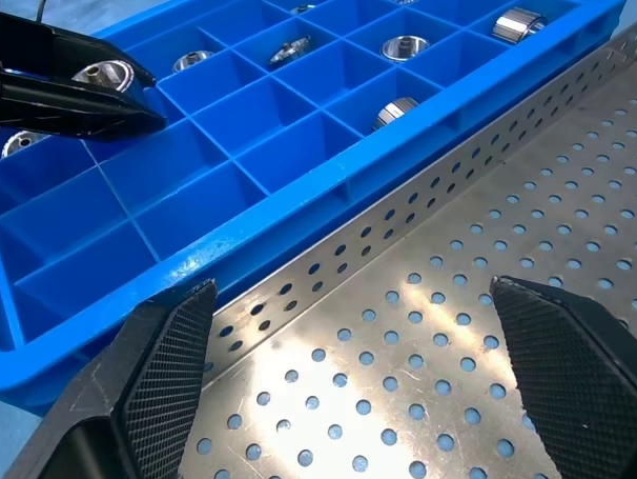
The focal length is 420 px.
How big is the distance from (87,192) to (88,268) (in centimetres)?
5.5

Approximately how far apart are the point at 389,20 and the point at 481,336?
0.230 meters

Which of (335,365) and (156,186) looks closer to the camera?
(335,365)

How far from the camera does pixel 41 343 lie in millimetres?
133

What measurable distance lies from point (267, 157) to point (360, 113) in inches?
2.67

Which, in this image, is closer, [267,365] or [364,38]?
[267,365]

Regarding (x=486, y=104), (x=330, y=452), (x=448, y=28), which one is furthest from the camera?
(x=448, y=28)

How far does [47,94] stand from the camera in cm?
18.2

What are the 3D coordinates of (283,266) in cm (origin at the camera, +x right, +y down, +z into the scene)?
(-1.5, 1.1, 17.3)

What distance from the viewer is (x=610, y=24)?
0.872ft

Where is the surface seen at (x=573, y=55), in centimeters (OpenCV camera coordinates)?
(15.5, -11.2, 25.6)

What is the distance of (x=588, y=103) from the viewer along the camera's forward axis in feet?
0.927

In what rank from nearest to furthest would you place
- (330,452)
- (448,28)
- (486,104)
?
(330,452)
(486,104)
(448,28)

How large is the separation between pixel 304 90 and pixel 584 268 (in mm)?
201

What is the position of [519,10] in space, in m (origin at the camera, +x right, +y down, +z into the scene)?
(0.137, -0.157, 0.287)

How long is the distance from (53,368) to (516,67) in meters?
0.250

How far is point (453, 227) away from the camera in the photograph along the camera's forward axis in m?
0.233

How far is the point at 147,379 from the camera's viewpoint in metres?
0.063

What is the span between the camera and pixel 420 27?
0.970 ft

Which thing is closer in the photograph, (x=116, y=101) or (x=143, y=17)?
(x=116, y=101)

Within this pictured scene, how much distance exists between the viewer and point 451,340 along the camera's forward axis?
19.4 cm

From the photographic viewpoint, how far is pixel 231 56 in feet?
0.948

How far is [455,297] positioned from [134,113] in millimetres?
186
